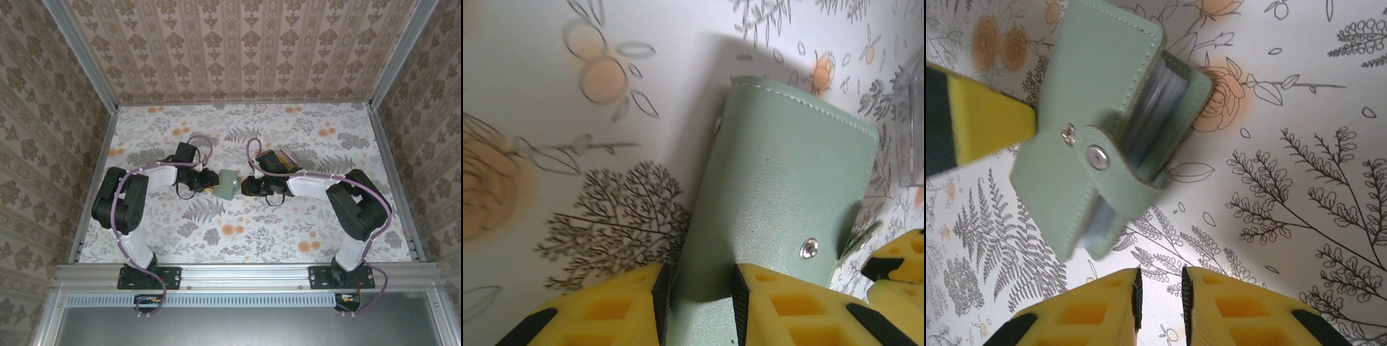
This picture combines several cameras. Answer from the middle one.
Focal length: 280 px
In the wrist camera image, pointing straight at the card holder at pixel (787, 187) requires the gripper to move up.
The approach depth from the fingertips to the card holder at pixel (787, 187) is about 0.013 m.
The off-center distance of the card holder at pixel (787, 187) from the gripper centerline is 0.029 m right.
